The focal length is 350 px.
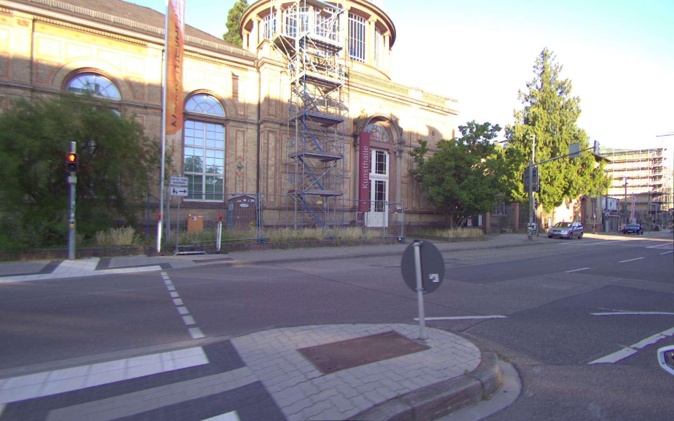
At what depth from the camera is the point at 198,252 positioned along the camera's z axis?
40.7 ft

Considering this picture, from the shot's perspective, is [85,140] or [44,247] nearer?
[44,247]

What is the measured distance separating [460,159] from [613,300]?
17.1 m

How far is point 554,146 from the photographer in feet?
121

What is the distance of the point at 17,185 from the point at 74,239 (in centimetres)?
227

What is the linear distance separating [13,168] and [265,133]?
35.8 feet

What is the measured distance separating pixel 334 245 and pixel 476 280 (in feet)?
26.8

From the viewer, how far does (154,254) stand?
1141 centimetres

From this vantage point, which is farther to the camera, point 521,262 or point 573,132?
point 573,132

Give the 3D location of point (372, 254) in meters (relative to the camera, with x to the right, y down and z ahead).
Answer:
(1.35, 1.63, 14.00)

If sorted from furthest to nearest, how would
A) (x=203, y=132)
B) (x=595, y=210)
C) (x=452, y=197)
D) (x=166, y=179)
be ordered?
(x=595, y=210), (x=452, y=197), (x=203, y=132), (x=166, y=179)

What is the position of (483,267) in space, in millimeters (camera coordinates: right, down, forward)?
(4428, 1600, 10654)

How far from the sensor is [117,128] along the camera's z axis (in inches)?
475

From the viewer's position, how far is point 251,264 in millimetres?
10754

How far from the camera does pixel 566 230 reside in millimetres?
29290

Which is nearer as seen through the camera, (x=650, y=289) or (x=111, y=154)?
(x=650, y=289)

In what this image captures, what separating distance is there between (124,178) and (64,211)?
2275mm

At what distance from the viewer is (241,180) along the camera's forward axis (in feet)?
63.9

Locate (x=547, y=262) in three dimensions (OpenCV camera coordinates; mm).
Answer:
(7139, 1630, 11872)

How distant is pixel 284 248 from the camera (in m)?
14.2

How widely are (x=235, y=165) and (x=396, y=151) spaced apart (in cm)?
1114

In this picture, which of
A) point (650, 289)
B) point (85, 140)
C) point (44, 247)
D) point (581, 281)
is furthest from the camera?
point (85, 140)

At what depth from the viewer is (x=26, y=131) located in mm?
11038
